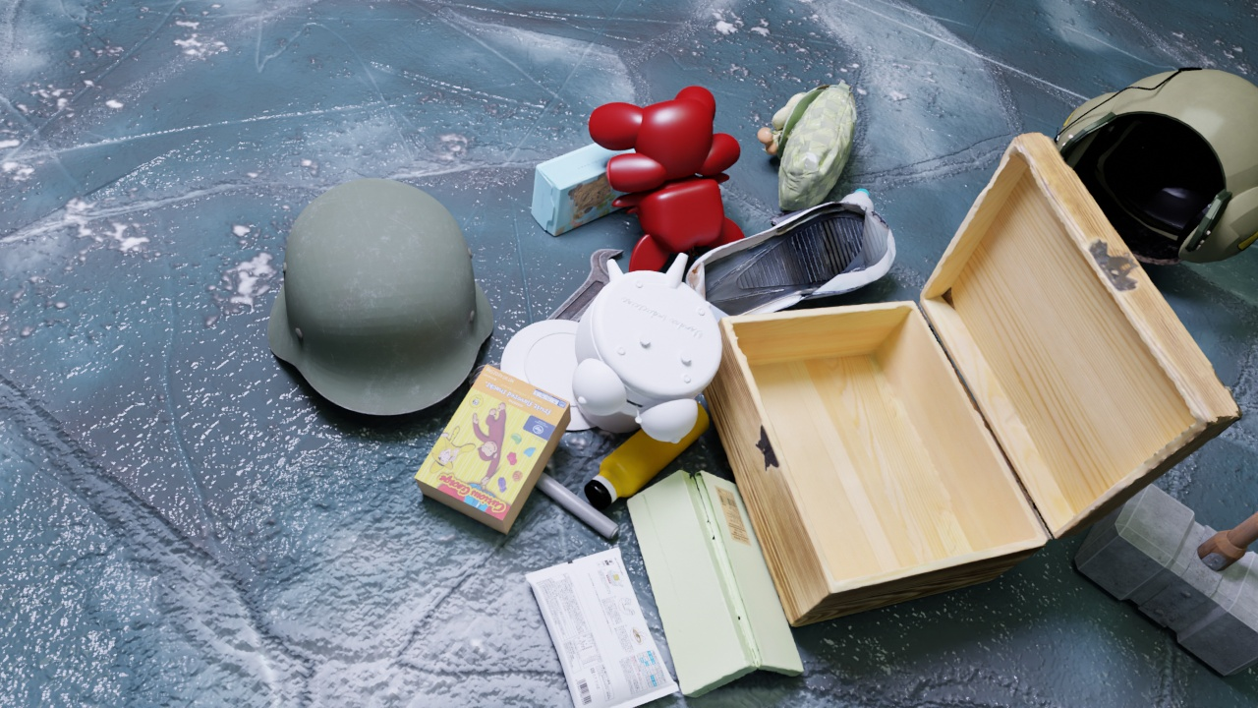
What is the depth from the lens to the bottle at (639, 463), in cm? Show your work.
Edges: (589, 501), (702, 406)
Actual size across the view ≈ 14.2 cm
Apparent size = sqrt((702 - 589)^2 + (501 - 406)^2) = 148 px
Focal length ≈ 900 px
Distance from the camera = focal length * actual size / apparent size = 900 * 14.2 / 148 = 86.4 cm
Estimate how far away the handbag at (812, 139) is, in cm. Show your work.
Edges: (804, 91), (804, 209)
Actual size across the view ≈ 15.2 cm
Apparent size = 209 - 91 = 118 px
Distance from the camera = focal length * actual size / apparent size = 900 * 15.2 / 118 = 115.9 cm
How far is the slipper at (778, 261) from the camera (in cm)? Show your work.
Edges: (697, 293), (889, 228)
Actual size across the view ≈ 23.3 cm
Apparent size = sqrt((889 - 697)^2 + (293 - 228)^2) = 203 px
Distance from the camera = focal length * actual size / apparent size = 900 * 23.3 / 203 = 103.3 cm
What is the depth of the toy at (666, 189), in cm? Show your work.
Edges: (611, 102), (660, 271)
Actual size across the view ≈ 19.8 cm
Apparent size = sqrt((660 - 611)^2 + (271 - 102)^2) = 176 px
Distance from the camera = focal length * actual size / apparent size = 900 * 19.8 / 176 = 101.2 cm
